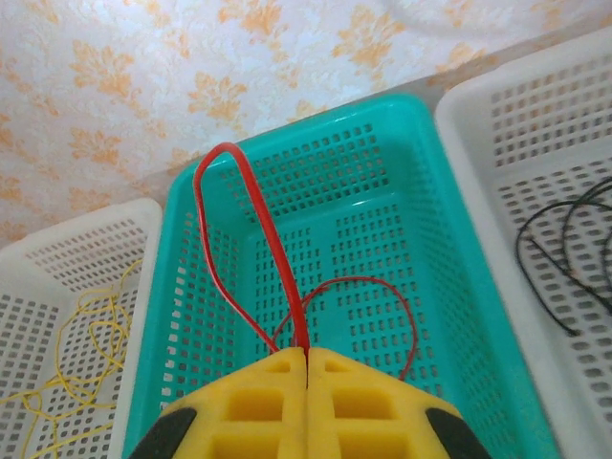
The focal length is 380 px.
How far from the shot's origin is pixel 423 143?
0.301m

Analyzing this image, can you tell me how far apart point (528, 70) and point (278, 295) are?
0.995ft

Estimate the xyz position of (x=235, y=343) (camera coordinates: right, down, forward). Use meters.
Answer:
(-0.074, 0.117, 0.371)

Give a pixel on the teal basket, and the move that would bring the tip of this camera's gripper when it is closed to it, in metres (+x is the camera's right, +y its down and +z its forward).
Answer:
(449, 258), offset (0.102, -0.012, 0.179)

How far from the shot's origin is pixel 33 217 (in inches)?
18.25

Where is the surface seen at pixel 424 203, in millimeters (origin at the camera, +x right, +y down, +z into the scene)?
(100, -20, 325)

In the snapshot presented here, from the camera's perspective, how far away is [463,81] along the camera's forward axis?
341 millimetres

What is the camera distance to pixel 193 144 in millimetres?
385

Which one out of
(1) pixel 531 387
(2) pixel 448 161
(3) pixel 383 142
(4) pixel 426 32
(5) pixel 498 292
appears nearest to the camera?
(1) pixel 531 387

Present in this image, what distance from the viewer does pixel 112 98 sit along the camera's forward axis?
0.333 meters

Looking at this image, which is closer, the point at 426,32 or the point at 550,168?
the point at 426,32

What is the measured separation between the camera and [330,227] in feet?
1.357

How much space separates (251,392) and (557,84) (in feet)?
1.155

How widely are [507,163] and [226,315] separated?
1.025 ft

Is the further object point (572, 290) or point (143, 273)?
point (143, 273)

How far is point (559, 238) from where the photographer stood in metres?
0.317

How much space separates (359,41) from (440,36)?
0.067m

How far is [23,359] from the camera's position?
437 mm
